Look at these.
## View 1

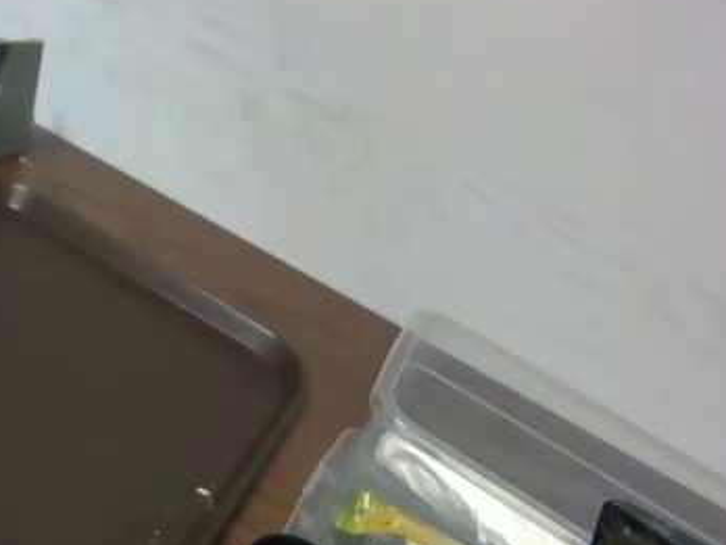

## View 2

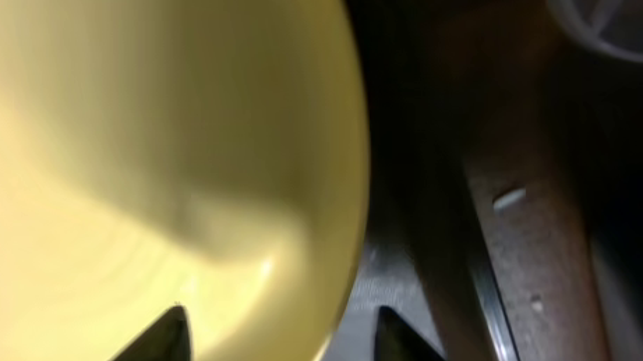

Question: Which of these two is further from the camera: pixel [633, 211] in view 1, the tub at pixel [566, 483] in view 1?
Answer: Pixel [633, 211] in view 1 is further.

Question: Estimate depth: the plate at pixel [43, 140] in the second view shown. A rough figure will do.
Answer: The camera is 10 centimetres from the plate at pixel [43, 140] in the second view shown.

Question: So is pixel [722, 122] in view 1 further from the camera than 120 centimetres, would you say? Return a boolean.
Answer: False

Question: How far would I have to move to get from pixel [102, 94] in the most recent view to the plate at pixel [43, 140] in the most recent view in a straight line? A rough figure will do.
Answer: Around 2 centimetres, point to point.

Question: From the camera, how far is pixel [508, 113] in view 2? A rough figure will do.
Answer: 9 centimetres.

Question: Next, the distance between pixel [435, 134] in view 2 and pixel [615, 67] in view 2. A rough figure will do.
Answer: Looks like 3 centimetres.

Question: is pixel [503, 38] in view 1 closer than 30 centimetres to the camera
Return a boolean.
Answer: False

